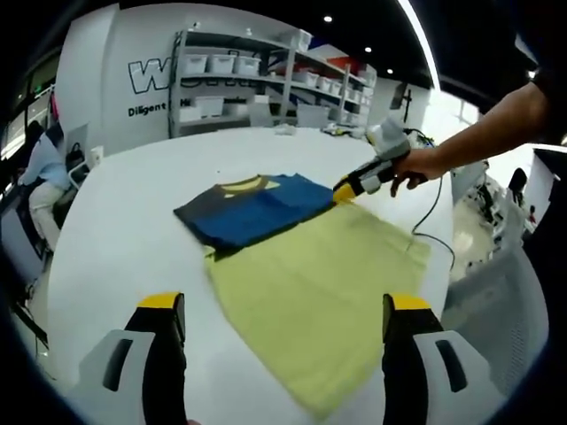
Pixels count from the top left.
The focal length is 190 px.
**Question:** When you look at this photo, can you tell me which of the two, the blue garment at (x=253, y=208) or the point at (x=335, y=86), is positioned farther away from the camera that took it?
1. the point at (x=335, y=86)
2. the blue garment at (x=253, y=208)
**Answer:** 1.

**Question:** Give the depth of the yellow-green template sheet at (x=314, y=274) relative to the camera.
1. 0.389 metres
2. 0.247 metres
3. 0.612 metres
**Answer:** 2.

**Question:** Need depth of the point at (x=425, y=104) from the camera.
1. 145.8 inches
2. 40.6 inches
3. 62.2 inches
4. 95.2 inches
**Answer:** 1.

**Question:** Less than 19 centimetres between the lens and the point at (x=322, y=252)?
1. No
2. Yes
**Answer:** 1.

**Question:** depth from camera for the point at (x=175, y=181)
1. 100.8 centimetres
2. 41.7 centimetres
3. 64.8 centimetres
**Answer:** 2.

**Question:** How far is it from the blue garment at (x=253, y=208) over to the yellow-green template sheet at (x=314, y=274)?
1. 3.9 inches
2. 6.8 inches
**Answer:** 2.

